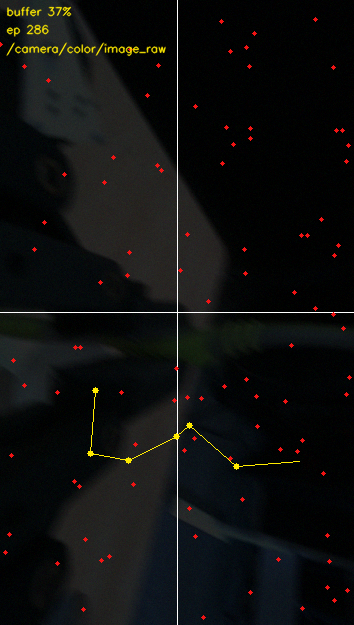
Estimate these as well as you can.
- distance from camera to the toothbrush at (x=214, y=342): 9.4 centimetres.
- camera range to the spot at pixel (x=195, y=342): 9.6 centimetres.
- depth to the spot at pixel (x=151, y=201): 45.2 centimetres.
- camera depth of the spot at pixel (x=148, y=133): 46.8 centimetres.
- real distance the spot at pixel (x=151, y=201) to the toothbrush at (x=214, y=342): 39.7 centimetres.
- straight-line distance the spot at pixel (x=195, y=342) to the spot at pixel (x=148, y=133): 46.3 centimetres.
